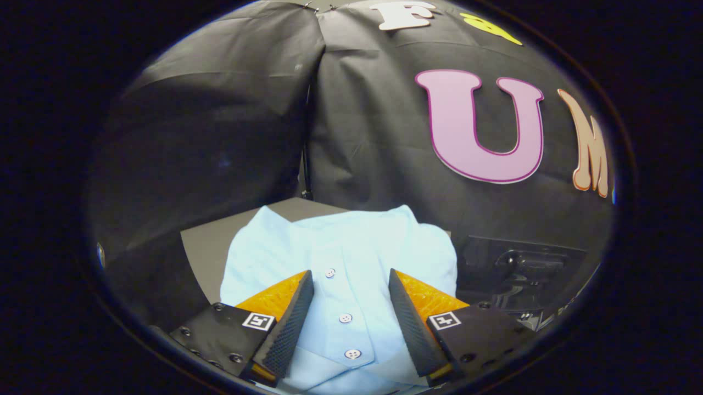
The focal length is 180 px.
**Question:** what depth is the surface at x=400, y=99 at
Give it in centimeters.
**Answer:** 36.9 cm.

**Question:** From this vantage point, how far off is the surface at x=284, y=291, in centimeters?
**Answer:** 10.2 cm.

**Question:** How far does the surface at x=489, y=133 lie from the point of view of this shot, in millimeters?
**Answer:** 284 mm.

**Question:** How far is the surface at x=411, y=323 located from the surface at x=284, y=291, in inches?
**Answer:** 3.3 in.

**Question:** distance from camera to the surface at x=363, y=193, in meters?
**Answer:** 0.512 m.

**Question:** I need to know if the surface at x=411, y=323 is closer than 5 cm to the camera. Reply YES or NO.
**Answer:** NO.

